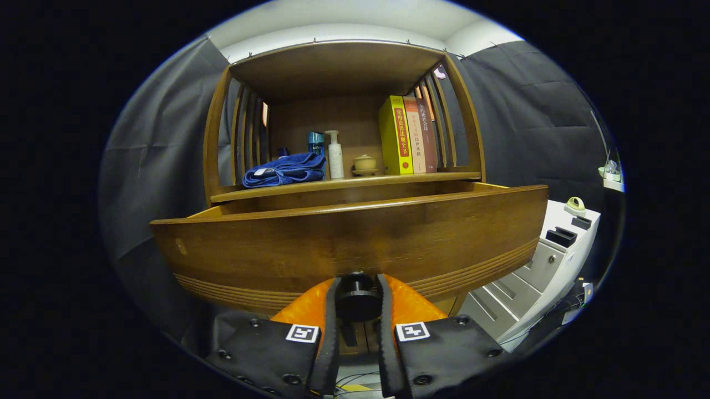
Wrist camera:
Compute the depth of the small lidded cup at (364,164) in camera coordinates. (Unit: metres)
Roughly 0.576 m from the viewpoint.
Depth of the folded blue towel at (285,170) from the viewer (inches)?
14.7 in from the camera.
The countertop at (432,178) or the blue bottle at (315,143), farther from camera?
The blue bottle is further.
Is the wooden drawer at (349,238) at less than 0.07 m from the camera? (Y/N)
N
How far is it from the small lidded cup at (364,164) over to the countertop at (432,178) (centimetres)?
Looks like 30.9 cm.
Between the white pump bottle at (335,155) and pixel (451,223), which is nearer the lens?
pixel (451,223)
